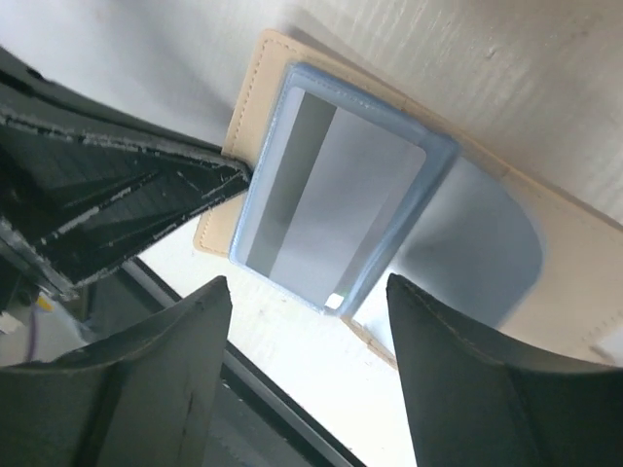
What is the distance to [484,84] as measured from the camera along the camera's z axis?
0.123m

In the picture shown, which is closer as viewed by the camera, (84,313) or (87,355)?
(87,355)

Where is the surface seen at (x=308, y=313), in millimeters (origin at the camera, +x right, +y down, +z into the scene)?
(-2, 40, 201)

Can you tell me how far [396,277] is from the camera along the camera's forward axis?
0.462 feet

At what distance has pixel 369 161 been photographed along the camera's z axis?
13.7 cm

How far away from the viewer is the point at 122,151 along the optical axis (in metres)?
0.136

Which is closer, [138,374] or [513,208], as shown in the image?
[138,374]

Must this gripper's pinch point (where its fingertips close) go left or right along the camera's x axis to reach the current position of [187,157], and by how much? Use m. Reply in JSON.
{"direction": "left", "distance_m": 0.047}

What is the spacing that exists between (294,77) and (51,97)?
0.084 m

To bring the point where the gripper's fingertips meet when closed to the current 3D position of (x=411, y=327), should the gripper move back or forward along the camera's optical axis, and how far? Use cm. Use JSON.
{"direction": "back", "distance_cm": 3.4}

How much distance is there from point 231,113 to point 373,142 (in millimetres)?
80

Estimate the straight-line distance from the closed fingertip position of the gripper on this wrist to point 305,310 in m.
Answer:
0.056

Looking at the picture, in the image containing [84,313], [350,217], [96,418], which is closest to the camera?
[96,418]

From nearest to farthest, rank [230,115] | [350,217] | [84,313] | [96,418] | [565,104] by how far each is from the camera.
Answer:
[96,418] < [565,104] < [350,217] < [230,115] < [84,313]

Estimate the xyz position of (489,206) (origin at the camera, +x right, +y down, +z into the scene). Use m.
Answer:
(0.063, -0.011, 0.135)

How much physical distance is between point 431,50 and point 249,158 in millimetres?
81

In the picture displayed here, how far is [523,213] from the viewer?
0.429 feet

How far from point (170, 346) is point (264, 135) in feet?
0.322

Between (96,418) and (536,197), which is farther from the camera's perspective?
(536,197)

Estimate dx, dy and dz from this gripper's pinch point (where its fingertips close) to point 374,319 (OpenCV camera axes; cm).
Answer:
(3.0, 2.0, 2.7)

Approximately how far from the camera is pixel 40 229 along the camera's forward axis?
0.132m

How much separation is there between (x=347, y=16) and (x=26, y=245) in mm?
138

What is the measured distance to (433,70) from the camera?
0.129m

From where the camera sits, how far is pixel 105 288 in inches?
11.97

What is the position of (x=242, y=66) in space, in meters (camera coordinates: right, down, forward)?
(-0.031, -0.076, 0.167)

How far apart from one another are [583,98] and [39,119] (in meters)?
0.166

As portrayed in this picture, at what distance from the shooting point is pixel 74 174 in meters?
0.135
